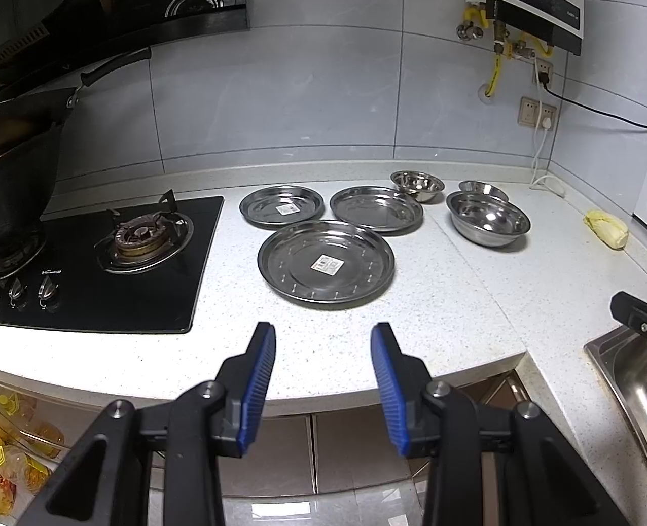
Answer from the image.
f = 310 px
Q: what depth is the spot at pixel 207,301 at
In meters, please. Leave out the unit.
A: 0.421
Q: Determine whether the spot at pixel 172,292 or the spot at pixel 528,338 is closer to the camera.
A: spot at pixel 528,338
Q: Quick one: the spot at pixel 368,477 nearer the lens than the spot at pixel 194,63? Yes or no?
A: No.
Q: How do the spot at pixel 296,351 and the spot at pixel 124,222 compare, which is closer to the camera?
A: spot at pixel 296,351
